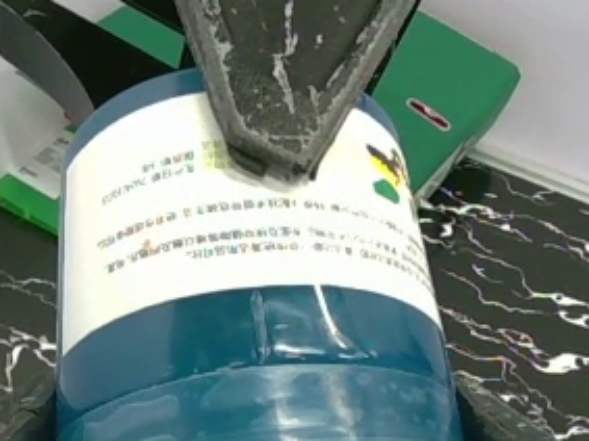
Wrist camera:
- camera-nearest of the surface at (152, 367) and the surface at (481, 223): The surface at (152, 367).
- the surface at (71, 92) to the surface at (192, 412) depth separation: 10.5 centimetres.
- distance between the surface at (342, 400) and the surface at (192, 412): 2.0 centimetres.
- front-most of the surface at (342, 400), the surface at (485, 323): The surface at (342, 400).
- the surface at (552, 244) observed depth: 67.9 centimetres.
